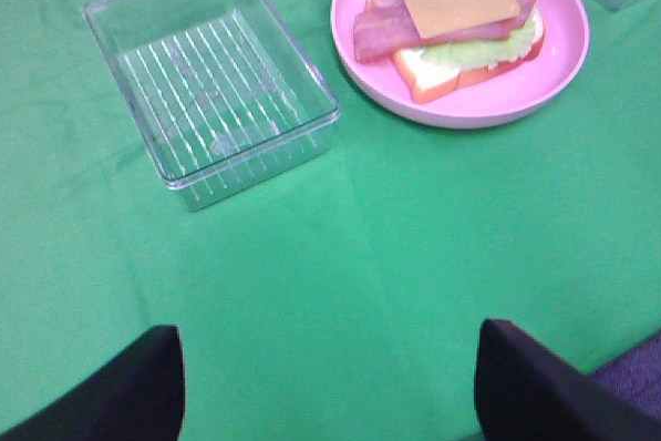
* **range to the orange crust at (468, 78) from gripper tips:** 37.0 cm
